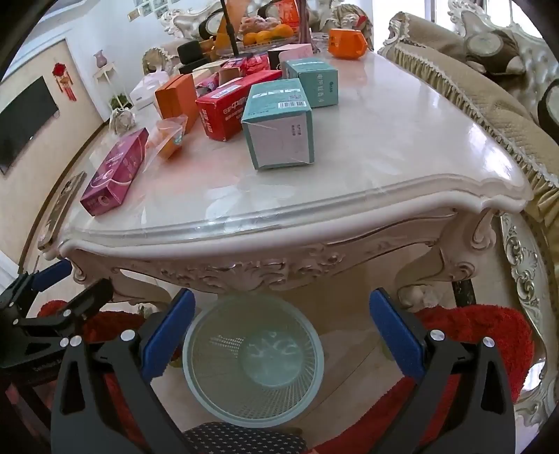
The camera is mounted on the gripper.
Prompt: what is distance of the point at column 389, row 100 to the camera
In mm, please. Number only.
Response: 226

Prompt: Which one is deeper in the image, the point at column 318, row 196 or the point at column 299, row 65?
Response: point at column 299, row 65

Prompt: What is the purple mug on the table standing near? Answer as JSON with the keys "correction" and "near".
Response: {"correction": "The mug on the table is orange, not purple.", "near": "a pink box"}

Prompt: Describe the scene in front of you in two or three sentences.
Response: A glossy pale table with carved, ornate trim holds a cluster of boxes and packages, along with some orange fruit and a mug towards the back. An empty round bin sits on the tiled floor below, and ornate seating with fringed upholstery stands to the right. Black gripper parts with blue tips reach in from both sides.

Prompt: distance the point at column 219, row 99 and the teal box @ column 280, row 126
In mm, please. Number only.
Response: 84

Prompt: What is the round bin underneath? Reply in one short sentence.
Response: The round bin is under the glossy pale table.

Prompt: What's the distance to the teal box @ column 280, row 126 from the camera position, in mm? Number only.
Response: 131

